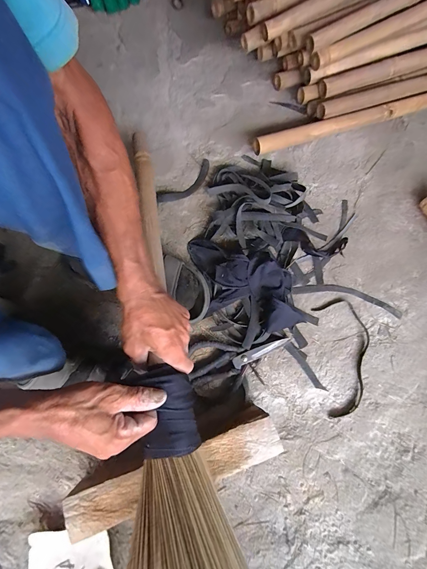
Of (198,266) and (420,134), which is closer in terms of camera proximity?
(198,266)

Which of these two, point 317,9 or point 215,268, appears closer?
point 215,268

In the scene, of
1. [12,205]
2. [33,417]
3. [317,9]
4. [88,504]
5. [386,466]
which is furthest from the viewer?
[317,9]

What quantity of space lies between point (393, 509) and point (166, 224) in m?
0.64

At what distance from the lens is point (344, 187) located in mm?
619

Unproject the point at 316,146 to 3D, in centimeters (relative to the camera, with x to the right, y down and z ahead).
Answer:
(24.9, -33.6, 64.2)

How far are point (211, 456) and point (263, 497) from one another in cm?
14.1

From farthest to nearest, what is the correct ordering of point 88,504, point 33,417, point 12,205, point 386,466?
1. point 386,466
2. point 88,504
3. point 33,417
4. point 12,205

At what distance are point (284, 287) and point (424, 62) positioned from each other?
66.8 centimetres

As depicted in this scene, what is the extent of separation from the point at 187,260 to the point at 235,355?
208 mm

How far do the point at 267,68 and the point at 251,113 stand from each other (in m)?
0.18

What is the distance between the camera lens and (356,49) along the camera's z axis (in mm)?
613

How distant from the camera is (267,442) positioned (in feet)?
1.25

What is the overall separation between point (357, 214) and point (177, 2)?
36.48 inches

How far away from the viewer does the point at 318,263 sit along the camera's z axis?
0.55 metres

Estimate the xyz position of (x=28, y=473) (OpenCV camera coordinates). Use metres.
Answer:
(-0.300, 0.306, 0.427)

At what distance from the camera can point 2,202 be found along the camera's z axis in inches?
8.01

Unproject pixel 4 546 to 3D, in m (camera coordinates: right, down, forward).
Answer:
(-0.317, 0.395, 0.399)

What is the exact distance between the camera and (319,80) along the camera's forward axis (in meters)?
0.64

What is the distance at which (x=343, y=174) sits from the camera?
62.6 cm

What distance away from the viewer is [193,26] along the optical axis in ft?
2.75

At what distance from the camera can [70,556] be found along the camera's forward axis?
0.40m

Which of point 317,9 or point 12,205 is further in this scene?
point 317,9
